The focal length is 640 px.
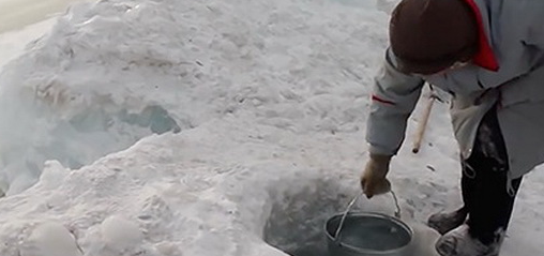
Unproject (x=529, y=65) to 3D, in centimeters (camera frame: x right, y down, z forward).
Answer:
(74, -18, 182)

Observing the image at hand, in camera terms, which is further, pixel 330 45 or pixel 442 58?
pixel 330 45

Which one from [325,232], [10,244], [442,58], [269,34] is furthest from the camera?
[269,34]

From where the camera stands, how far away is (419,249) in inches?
93.6

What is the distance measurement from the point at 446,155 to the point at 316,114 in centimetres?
74

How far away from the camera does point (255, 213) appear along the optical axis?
2.32m

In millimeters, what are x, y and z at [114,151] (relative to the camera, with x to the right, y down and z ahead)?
(-808, 120, 3297)

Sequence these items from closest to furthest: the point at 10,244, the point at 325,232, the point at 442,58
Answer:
the point at 442,58
the point at 10,244
the point at 325,232

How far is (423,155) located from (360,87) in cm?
93

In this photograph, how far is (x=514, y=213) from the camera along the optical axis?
2.58m

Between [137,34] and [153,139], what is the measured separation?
1160 mm

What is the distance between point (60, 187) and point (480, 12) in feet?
5.16

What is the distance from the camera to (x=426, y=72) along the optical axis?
5.42 ft

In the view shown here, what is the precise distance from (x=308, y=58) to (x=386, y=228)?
76.3 inches

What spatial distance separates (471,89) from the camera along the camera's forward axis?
1.90 meters

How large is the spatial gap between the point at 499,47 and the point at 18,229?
150 centimetres

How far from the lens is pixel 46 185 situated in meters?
2.39

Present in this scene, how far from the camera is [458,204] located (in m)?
2.65

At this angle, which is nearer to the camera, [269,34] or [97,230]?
[97,230]

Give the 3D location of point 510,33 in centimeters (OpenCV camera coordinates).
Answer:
(63, -25, 168)

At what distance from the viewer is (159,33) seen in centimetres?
388

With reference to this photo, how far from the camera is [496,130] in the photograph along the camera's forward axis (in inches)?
78.6

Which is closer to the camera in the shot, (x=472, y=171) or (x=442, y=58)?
(x=442, y=58)
